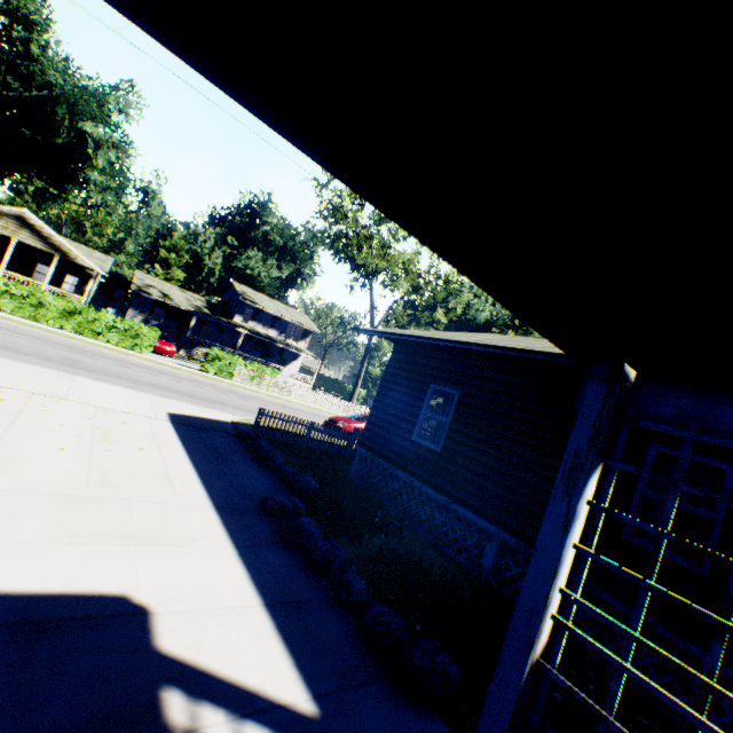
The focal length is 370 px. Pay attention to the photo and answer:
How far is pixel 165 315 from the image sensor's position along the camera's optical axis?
129ft

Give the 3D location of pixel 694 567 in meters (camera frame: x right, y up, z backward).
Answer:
(4.58, -2.81, -5.12)

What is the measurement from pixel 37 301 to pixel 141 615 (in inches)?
945

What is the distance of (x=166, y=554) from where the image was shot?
15.0ft

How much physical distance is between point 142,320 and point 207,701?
4236 cm

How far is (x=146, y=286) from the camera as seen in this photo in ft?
126

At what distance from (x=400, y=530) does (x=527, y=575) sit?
18.8ft

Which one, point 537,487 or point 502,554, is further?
point 502,554

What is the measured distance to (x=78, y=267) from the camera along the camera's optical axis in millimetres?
32750

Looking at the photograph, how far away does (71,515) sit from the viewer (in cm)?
468

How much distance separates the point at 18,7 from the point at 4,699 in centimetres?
6991

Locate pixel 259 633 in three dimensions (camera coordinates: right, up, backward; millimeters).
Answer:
(-1124, -2806, -3846)

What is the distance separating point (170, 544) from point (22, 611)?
5.68ft

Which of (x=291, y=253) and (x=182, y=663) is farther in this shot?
(x=291, y=253)

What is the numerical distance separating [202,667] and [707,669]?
12.3 ft

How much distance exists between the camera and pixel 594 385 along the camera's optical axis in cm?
311

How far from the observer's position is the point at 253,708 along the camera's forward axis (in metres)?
3.03

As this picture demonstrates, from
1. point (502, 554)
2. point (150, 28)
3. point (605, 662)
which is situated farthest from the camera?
point (502, 554)

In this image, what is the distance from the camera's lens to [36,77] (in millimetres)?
43656

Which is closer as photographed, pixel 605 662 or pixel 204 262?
pixel 605 662

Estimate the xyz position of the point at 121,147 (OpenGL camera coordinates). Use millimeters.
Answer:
(-33776, 30296, -50625)

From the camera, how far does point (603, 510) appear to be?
2902mm

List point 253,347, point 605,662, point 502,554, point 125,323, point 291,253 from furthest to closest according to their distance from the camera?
point 291,253, point 253,347, point 125,323, point 502,554, point 605,662
